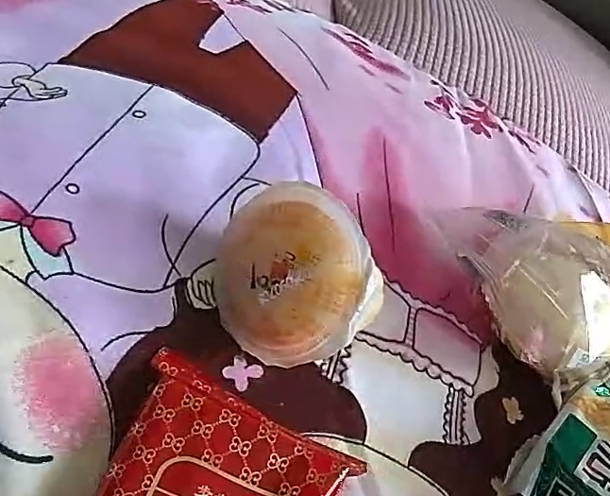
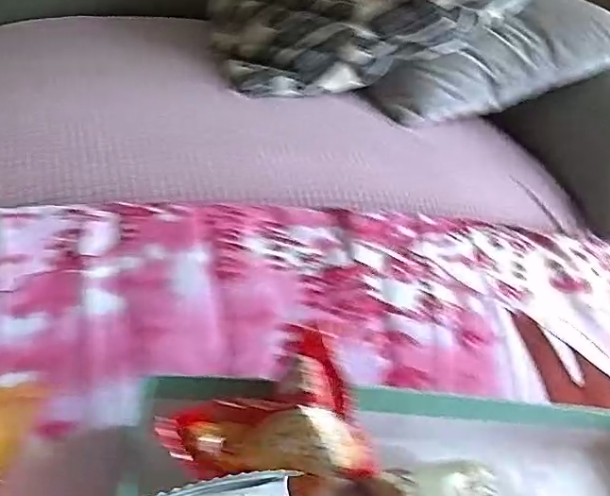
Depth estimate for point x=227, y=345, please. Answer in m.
Approximately 0.282 m.
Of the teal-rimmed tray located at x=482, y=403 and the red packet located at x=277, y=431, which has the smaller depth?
The red packet.
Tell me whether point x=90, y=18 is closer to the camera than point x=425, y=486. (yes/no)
No.
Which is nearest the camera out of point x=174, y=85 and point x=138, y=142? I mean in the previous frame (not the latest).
Point x=138, y=142.
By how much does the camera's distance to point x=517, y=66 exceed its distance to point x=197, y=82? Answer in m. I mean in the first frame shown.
Approximately 0.236 m.
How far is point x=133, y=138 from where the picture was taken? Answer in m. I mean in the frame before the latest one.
Approximately 0.178 m.
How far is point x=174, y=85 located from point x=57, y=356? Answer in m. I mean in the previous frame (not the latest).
Approximately 0.119 m.
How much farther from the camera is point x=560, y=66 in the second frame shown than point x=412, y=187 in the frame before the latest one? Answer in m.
0.395 m.
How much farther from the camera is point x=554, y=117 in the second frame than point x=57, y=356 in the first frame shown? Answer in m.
0.538 m.
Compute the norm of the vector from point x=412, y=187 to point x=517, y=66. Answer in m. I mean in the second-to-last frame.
Approximately 0.289 m.
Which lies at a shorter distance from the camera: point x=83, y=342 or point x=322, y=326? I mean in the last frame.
Point x=83, y=342.
